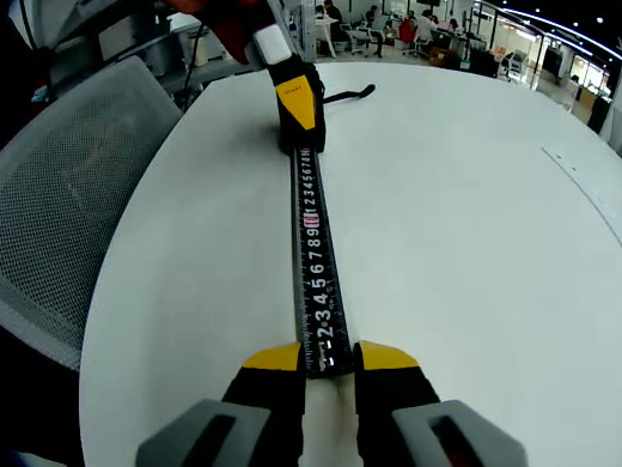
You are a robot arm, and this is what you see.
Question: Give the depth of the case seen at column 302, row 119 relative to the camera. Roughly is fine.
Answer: 20 cm.

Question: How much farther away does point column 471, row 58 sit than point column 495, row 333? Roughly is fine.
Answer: 298 cm.

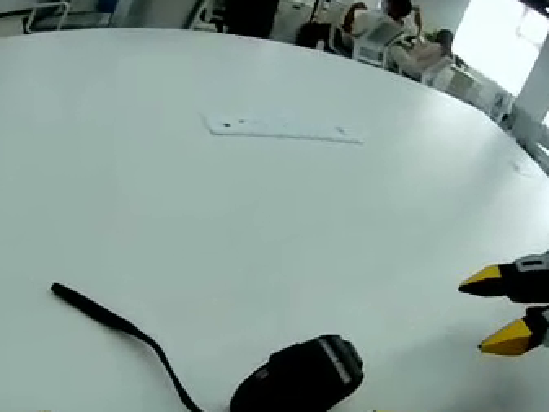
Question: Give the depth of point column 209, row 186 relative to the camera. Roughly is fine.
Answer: 40 cm.

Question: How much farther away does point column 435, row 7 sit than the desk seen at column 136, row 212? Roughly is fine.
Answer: 445 cm.

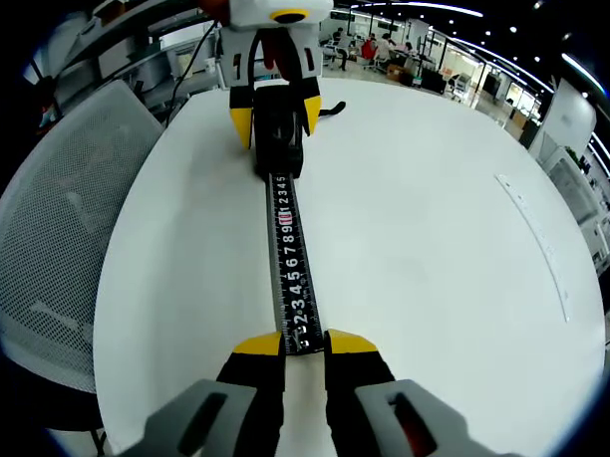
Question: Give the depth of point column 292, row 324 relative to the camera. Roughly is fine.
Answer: 12 cm.

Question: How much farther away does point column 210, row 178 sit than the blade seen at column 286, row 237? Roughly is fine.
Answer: 6 cm.

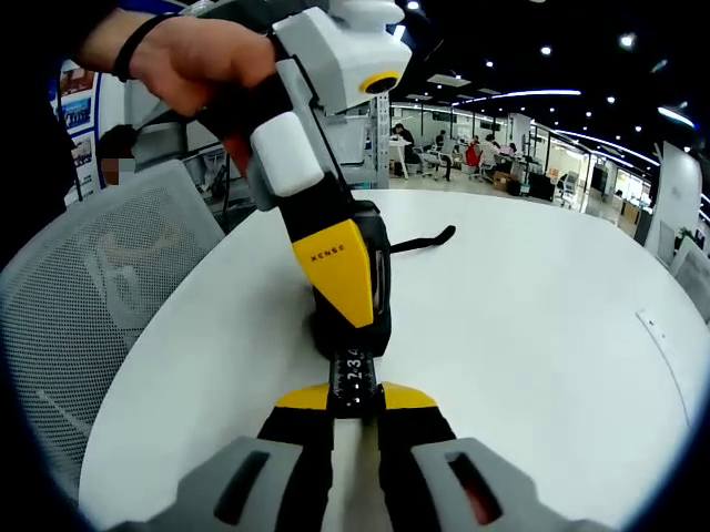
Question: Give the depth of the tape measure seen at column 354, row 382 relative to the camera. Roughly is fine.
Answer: 11 cm.

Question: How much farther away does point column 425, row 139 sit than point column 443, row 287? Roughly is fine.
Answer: 477 cm.

